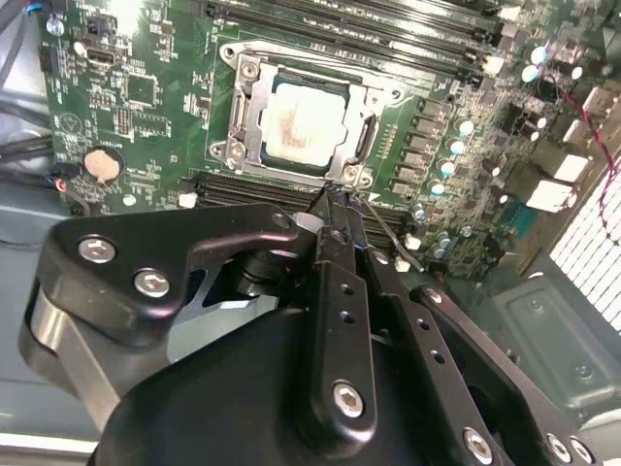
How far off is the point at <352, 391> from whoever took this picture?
about 0.065 metres
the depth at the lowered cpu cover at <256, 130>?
about 0.218 metres
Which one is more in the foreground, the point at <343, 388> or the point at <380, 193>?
the point at <343, 388>
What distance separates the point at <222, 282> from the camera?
about 0.105 metres
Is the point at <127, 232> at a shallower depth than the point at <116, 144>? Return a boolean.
true
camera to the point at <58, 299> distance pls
about 0.067 metres
